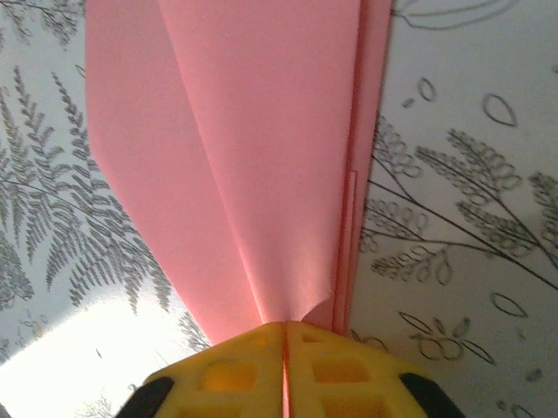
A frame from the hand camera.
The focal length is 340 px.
Query: Tell me the distance between the camera and the paper near (262, 131).
Result: Around 0.082m.
Query: Can you tell how far the surface at (348, 202) is from the camera?
Result: Around 0.076m.
Query: Depth of the surface at (340, 117) from the viewer?
Result: Around 0.073m.
Query: Depth of the surface at (98, 393) from the viewer?
Result: Around 0.160m.
Query: Less than 0.058m between the lens and the surface at (16, 17)?
Result: No.
Query: Can you see whether the surface at (119, 194) or the surface at (531, 224) is farther from the camera?
Result: The surface at (119, 194).
